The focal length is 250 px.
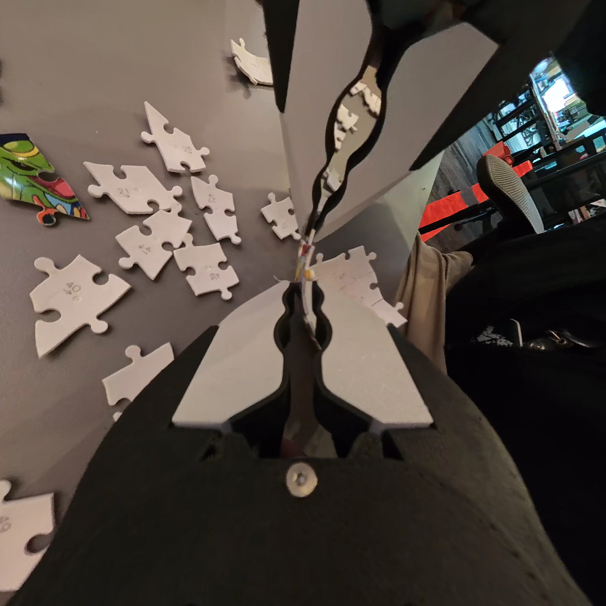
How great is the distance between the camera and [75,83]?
0.130m

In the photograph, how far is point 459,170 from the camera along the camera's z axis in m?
2.840

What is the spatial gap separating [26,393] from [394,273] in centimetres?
26.4

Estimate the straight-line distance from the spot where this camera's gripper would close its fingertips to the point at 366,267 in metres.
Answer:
0.100

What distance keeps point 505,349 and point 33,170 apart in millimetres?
346

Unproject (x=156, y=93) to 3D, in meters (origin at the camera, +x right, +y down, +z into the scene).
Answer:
(-0.089, -0.128, 0.155)

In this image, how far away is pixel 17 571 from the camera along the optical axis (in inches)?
3.16

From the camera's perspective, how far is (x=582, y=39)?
0.178m

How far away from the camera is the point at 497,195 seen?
34.5 cm

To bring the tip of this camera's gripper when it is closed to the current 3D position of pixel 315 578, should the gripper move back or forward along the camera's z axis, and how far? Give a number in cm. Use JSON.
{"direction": "back", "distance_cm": 10.5}

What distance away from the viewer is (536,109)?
357.1 cm

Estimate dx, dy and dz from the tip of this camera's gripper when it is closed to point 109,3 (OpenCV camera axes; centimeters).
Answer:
(-11.6, -17.0, 1.0)

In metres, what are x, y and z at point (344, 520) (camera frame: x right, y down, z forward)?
(0.007, 0.037, 0.044)

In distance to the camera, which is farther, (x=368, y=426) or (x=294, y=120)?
(x=294, y=120)

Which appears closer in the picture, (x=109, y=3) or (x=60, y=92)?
(x=60, y=92)

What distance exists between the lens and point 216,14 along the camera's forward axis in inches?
8.07

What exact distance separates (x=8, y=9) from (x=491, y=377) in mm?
404

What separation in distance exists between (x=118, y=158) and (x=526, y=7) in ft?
0.559

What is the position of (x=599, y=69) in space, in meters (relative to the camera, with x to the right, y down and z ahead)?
(0.221, -0.175, 0.190)

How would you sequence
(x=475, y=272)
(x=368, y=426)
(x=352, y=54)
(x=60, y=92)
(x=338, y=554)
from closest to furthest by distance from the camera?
(x=338, y=554) < (x=368, y=426) < (x=352, y=54) < (x=60, y=92) < (x=475, y=272)

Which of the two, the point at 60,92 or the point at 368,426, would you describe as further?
the point at 60,92

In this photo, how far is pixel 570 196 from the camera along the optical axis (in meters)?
2.119

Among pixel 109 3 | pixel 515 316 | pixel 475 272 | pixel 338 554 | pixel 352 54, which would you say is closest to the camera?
pixel 338 554

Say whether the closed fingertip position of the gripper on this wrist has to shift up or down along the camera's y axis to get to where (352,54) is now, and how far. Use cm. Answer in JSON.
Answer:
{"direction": "up", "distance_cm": 7.3}

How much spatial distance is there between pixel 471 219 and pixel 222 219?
9.641ft

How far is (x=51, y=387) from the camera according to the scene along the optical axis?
0.097 m

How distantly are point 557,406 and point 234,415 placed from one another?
0.267 metres
